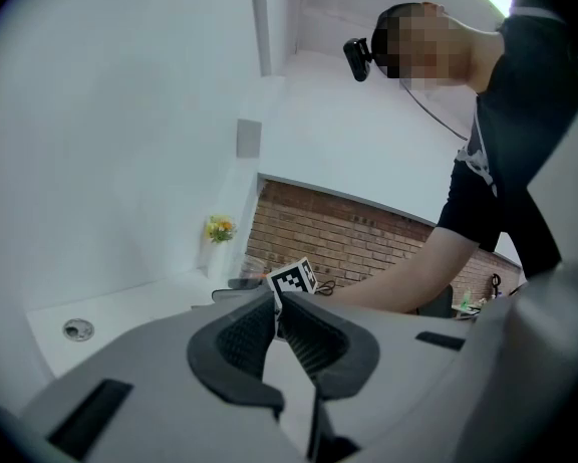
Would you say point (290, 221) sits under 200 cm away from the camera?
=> yes
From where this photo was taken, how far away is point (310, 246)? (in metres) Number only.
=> 1.023
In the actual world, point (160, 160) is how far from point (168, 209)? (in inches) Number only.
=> 6.8
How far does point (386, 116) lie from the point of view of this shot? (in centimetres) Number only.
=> 96.9
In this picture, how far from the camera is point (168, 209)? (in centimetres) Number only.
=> 43.4
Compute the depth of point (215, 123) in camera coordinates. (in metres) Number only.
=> 0.525
